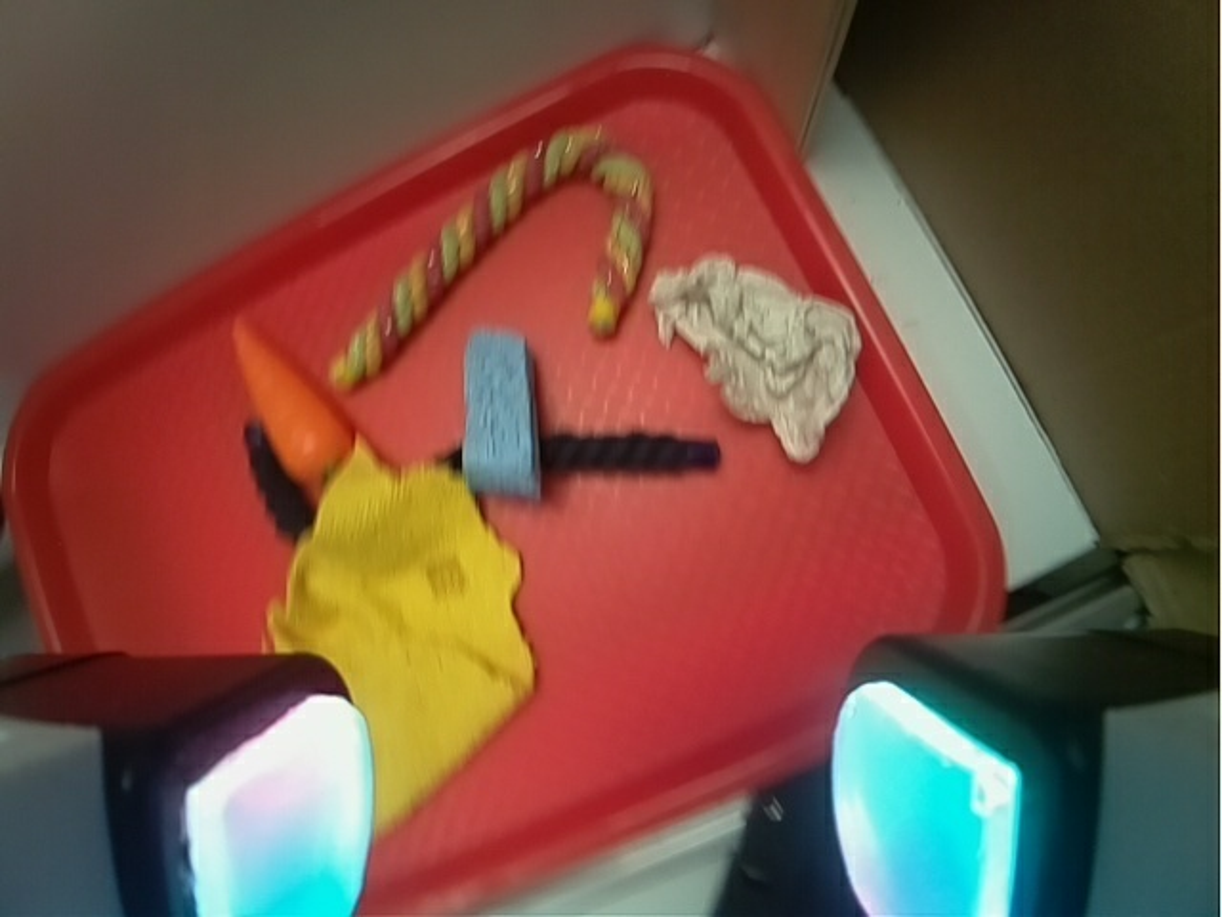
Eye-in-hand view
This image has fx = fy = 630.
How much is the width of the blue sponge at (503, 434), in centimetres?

Edge to edge, the blue sponge at (503, 434) spans 2.7 centimetres.

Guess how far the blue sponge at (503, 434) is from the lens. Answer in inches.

The distance between the lens and the blue sponge at (503, 434) is 9.5 inches.

